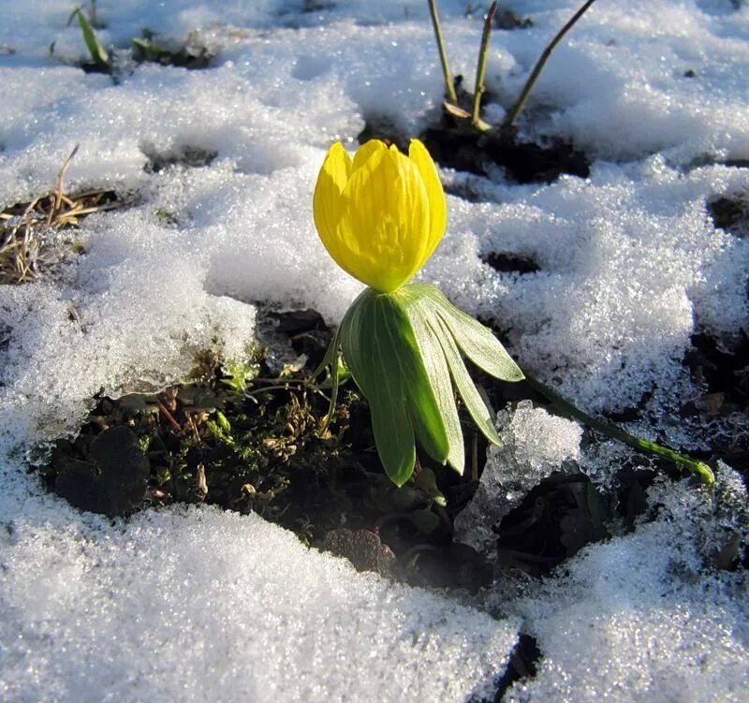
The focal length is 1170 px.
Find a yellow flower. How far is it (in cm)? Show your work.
Location: (380, 211)
Edge pixels: (369, 141), (391, 291)
Apparent size = √((391 - 369)² + (291 - 141)²) = 152 px
Real size ≈ 2.3 cm
Depth = focal length · real size / apparent size = 1170 · 2.3 / 152 = 17.7 cm
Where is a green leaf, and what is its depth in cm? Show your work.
Location: (380, 380)
Edge pixels: (363, 292), (403, 483)
Apparent size = √((403 - 363)² + (483 - 292)²) = 195 px
Real size ≈ 3.1 cm
Depth = focal length · real size / apparent size = 1170 · 3.1 / 195 = 18.6 cm
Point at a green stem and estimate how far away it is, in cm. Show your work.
Location: (624, 435)
Edge pixels: (525, 379), (714, 480)
Apparent size = √((714 - 525)² + (480 - 379)²) = 214 px
Real size ≈ 3.8 cm
Depth = focal length · real size / apparent size = 1170 · 3.8 / 214 = 20.8 cm
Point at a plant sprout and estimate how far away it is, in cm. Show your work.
Location: (414, 316)
Edge pixels: (327, 156), (495, 443)
Apparent size = √((495 - 327)² + (443 - 156)²) = 333 px
Real size ≈ 5.2 cm
Depth = focal length · real size / apparent size = 1170 · 5.2 / 333 = 18.3 cm
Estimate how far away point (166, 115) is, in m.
0.275
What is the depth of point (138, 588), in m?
0.181
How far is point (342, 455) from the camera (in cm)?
21.0
